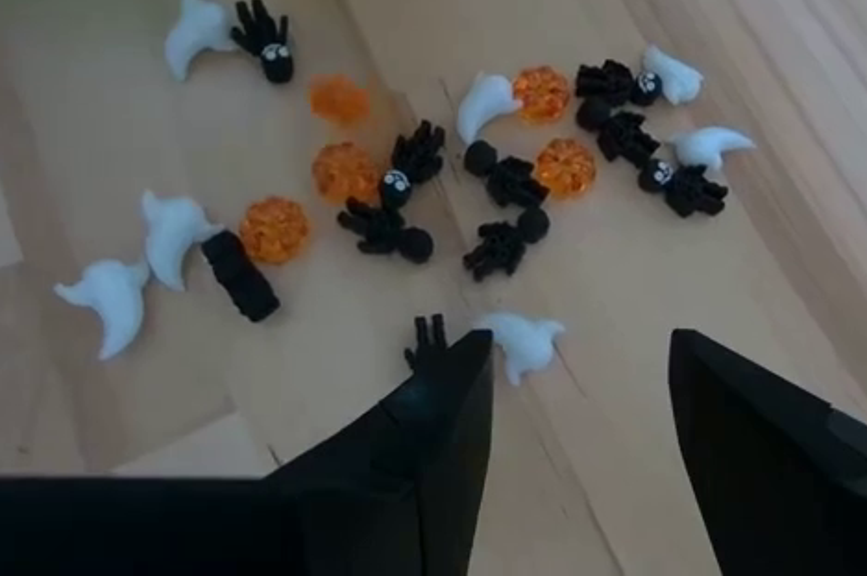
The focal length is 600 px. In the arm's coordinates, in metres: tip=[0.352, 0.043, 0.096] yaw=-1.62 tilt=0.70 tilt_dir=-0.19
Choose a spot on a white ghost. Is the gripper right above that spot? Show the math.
White ghost: pixel (108, 290)
Spot straight below the gripper: (513, 397)
Offset right in the picture ≈ -0.136 m
Offset up in the picture ≈ 0.030 m
Picture right, in the arm's axes = (cos(yaw), sin(yaw)) = (cos(-1.62), sin(-1.62)) = (-0.049, -0.999)
Picture up, in the arm's axes = (-sin(yaw), cos(yaw)) = (0.999, -0.049)
Move = offset right * picture right + offset up * picture up = -0.136 * (-0.049, -0.999) + 0.030 * (0.999, -0.049) = (0.037, 0.134) m
New position = tip + move = (0.352, 0.043) + (0.037, 0.134) = (0.389, 0.177) m
Distance to move = sqrt(0.037^2 + 0.134^2) = 0.139 m
Lined up (within 0.02 m)? 0.139 >= 0.02, so no
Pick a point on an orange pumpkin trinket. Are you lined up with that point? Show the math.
Orange pumpkin trinket: pixel (272, 231)
Spot straight below the gripper: (513, 397)
Offset right in the picture ≈ -0.087 m
Offset up in the picture ≈ 0.055 m
Picture right, in the arm's axes = (cos(yaw), sin(yaw)) = (cos(-1.62), sin(-1.62)) = (-0.049, -0.999)
Picture up, in the arm's axes = (-sin(yaw), cos(yaw)) = (0.999, -0.049)
Move = offset right * picture right + offset up * picture up = -0.087 * (-0.049, -0.999) + 0.055 * (0.999, -0.049) = (0.059, 0.084) m
New position = tip + move = (0.352, 0.043) + (0.059, 0.084) = (0.411, 0.127) m
Distance to move = sqrt(0.059^2 + 0.084^2) = 0.103 m
Lined up (within 0.02 m)? 0.103 >= 0.02, so no
